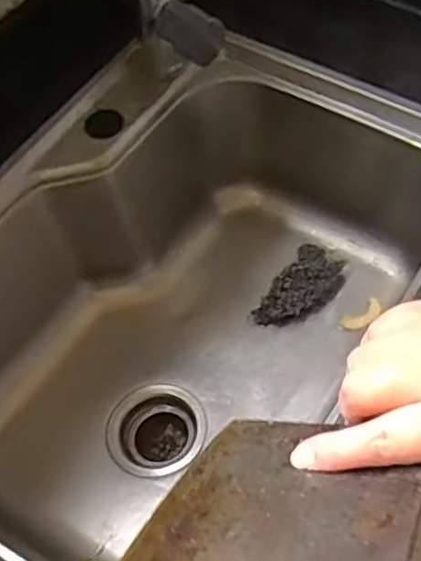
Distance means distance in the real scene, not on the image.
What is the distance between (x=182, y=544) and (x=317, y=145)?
589 mm

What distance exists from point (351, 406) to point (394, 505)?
1.90 inches

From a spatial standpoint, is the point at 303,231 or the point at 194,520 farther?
the point at 303,231

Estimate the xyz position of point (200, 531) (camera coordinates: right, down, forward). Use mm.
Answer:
(-5, 101, 261)

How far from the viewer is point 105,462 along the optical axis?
710mm

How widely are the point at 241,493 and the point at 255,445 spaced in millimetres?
35

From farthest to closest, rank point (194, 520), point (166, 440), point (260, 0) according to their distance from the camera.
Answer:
1. point (260, 0)
2. point (166, 440)
3. point (194, 520)

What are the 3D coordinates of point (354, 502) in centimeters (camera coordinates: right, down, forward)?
(5.7, 8.8, 25.2)

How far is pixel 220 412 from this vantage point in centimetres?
73.0

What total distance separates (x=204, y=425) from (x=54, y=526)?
187 mm

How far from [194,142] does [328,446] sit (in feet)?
1.919

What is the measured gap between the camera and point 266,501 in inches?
10.55

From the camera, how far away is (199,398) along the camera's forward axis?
745 mm

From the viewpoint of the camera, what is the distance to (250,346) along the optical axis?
0.772m

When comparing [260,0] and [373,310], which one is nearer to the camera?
[373,310]

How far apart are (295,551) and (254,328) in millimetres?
551

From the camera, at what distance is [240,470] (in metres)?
0.291

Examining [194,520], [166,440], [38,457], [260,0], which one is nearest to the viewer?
[194,520]

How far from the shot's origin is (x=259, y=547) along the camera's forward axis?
24.4cm

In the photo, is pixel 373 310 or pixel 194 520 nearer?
pixel 194 520

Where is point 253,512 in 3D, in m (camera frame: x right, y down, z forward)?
(0.017, 0.095, 0.264)

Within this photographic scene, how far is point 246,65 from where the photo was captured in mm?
766

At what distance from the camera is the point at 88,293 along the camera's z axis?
79.0cm
